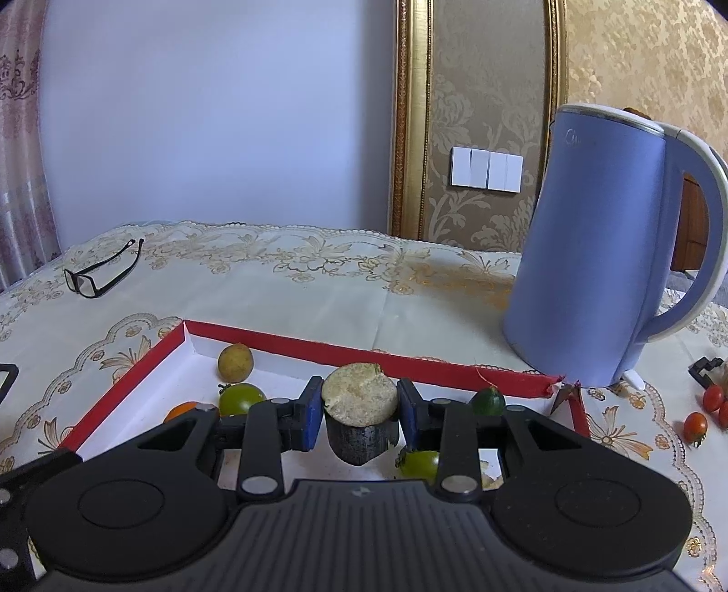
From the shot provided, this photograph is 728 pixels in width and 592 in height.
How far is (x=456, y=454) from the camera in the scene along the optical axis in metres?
0.067

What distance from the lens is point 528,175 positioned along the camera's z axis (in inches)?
27.22

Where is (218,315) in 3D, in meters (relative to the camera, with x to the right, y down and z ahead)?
(-0.150, 0.012, 0.339)

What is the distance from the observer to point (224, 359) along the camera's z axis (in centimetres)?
24.4

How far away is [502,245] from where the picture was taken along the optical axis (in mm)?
783

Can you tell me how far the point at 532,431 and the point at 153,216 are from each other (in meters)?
1.078

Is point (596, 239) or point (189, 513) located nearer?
point (189, 513)

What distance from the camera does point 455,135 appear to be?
26.16 inches

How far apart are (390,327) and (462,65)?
630 millimetres

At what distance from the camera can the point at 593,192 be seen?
0.196 meters

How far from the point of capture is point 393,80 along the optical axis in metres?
0.617

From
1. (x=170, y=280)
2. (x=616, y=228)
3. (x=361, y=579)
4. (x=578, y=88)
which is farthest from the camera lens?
(x=578, y=88)

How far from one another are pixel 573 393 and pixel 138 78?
3.798 ft

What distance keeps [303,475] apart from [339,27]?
34.67 inches

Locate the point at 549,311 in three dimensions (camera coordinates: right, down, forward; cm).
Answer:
(15.8, 0.6, 25.3)

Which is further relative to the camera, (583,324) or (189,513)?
(583,324)

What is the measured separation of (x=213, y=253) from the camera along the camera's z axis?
481 millimetres
